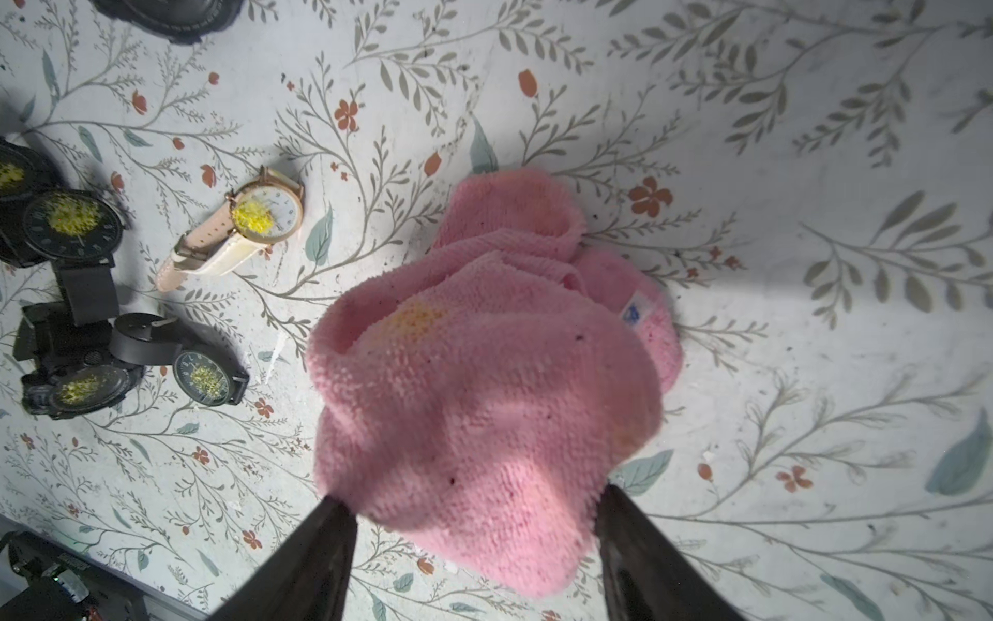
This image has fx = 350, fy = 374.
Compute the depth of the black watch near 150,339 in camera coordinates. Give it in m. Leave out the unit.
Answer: 0.213
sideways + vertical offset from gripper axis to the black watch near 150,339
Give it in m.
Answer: left 0.204, down 0.025
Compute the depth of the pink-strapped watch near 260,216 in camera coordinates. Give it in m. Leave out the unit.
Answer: 0.170
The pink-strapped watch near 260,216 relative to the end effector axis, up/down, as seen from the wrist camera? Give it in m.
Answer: up 0.048
